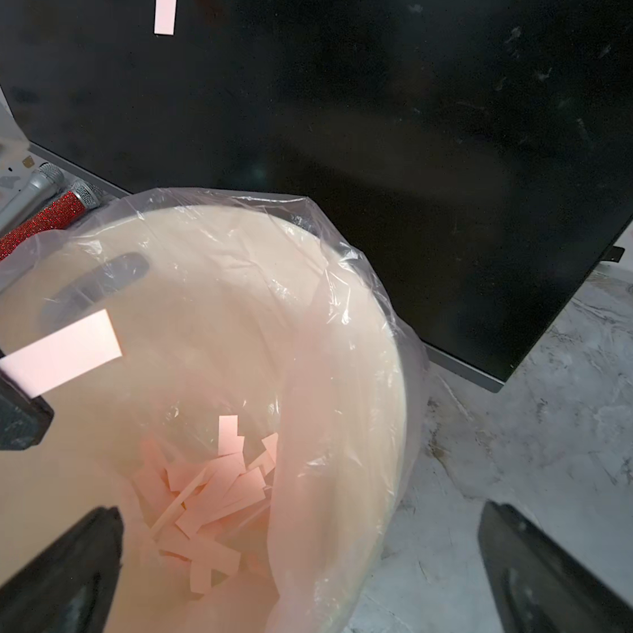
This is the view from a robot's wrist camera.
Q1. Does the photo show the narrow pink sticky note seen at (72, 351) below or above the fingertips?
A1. above

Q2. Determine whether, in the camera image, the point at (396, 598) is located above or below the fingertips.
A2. below

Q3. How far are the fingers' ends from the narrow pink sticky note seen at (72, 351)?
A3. 116 mm

